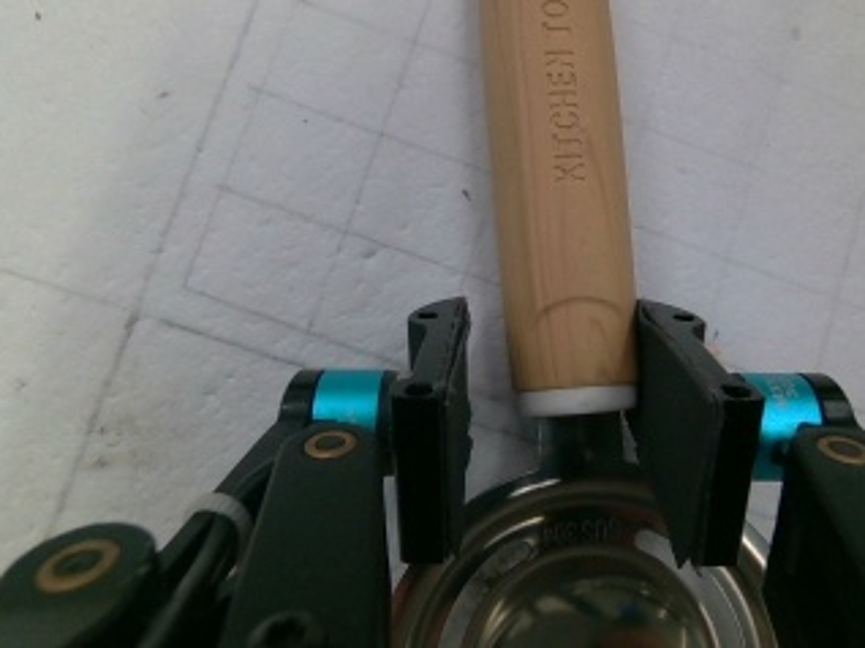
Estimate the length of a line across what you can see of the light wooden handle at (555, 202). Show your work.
True size ≈ 2.2 cm
Endpoints: (495, 207), (628, 196)
Size in pixels = √((628 − 495)² + (207 − 196)²) = 133 px
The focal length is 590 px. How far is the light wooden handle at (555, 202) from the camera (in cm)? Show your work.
Depth = focal length × true size / size in pixels = 590 × 2.2 / 133 = 9.8 cm
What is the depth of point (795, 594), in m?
0.063
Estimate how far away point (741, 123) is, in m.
0.117
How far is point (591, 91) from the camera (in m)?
0.096
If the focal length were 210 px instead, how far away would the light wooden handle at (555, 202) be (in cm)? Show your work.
Depth = focal length × true size / size in pixels = 210 × 2.2 / 133 = 3.5 cm
